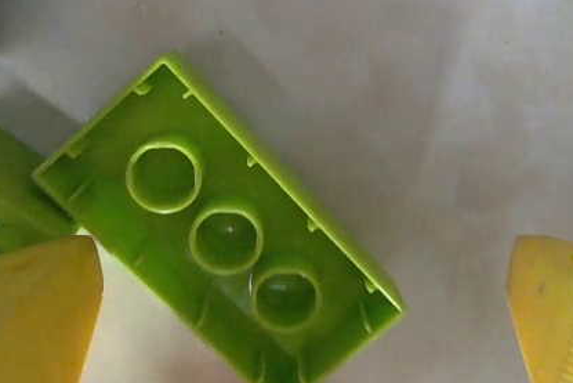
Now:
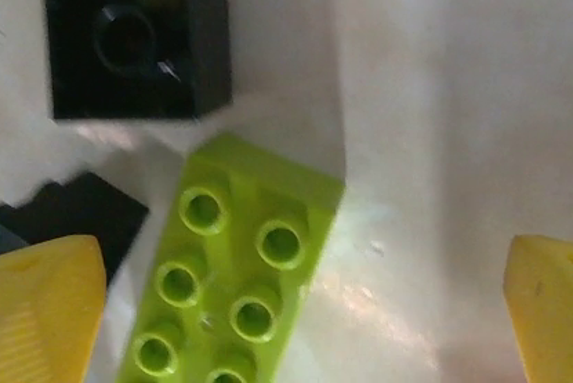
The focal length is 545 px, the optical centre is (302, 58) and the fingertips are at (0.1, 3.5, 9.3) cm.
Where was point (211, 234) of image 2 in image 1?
out of view
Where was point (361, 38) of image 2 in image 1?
[146, 22]
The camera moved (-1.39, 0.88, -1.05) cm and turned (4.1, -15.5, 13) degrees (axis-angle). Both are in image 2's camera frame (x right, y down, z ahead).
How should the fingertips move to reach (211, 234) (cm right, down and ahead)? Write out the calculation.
In image 1: out of view, so can't triangulate
Depth by eye ~ 10.5 cm
Right of the camera = (x - centre x) * depth / focal length = (211 - 302) * 10.5 / 545 = -1.8 cm
Down from the camera = (y - centre y) * depth / focal length = (234 - 58) * 10.5 / 545 = 3.4 cm
Offset = (right, down, depth) - fingertips = (-1.8, 3.4, 10.5) - (0.1, 3.5, 9.3) = (-1.9, -0.1, 1.2) cm
Between the fingers? maybe
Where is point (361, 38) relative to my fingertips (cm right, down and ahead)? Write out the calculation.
In image 1: (146, 22)
Lens distortion: small
Corrected for the turn = (146, 22) rotated by (-4.1, 15.5, -13) degrees = (297, 80)
Disparity in x = 297 - 361 = -64 px
Pixels from centre = 297 - 302 = -5 px
Depth = (focal length * move right - pixels from centre * move ahead) / disparity = (545 * (-1.39) - (-5) * (-1.05)) / (-64) = (-757.55 - 5.25) / (-64) = -762.8 / (-64) = 11.9 cm
Right of the camera = (x - centre x) * depth / focal length = (361 - 302) * 11.9 / 545 = 1.3 cm
Down from the camera = (y - centre y) * depth / focal length = (38 - 58) * 11.9 / 545 = -0.4 cm
Offset = (right, down, depth) - fingertips = (1.3, -0.4, 11.9) - (0.1, 3.5, 9.3) = (1.2, -3.9, 2.6) cm
Between the fingers? no
